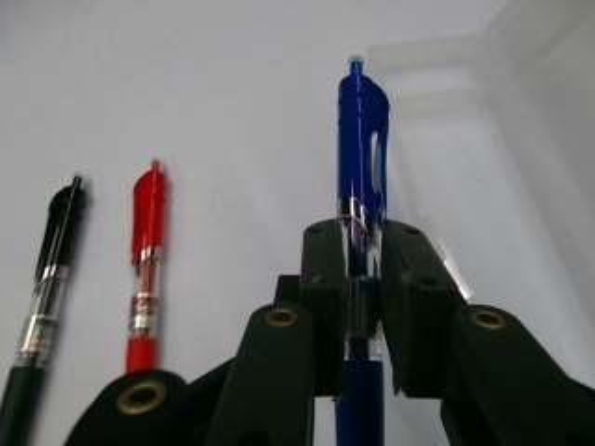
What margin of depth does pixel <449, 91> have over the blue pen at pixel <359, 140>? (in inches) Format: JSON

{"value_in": 5.5}

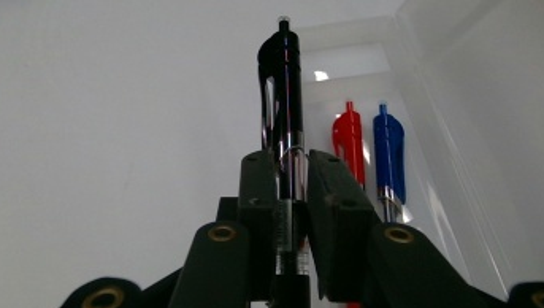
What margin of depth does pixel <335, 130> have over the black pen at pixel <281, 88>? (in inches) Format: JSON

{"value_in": 3.4}

